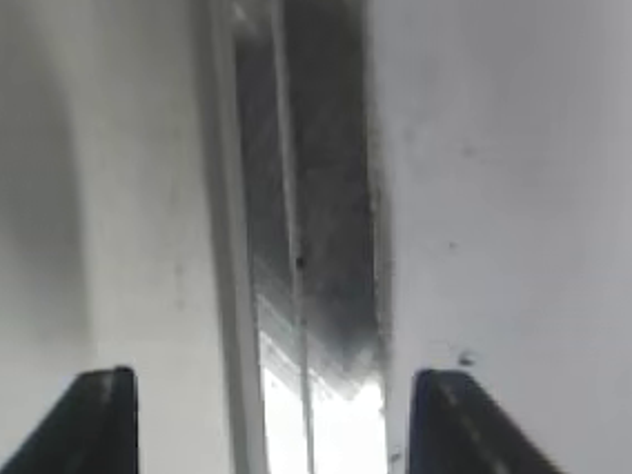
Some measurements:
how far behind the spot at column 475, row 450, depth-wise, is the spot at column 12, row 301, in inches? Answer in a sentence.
Taking the spot at column 475, row 450 as the reference, the spot at column 12, row 301 is farther away by 1.5in.
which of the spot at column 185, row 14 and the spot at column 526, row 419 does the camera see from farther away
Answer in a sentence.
Ranking the spot at column 185, row 14 and the spot at column 526, row 419 by depth, the farther comes out as the spot at column 526, row 419.
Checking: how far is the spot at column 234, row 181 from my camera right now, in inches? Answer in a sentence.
In camera coordinates, the spot at column 234, row 181 has a depth of 5.2in.
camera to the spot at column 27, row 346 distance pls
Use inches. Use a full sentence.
The camera's distance to the spot at column 27, row 346 comes out to 5.5in.
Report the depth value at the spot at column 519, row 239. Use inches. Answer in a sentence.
Seen from the camera, the spot at column 519, row 239 lies at a depth of 5.6in.
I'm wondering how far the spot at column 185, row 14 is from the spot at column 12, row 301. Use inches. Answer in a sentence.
The distance from the spot at column 12, row 301 to the spot at column 185, row 14 is 1.7in.
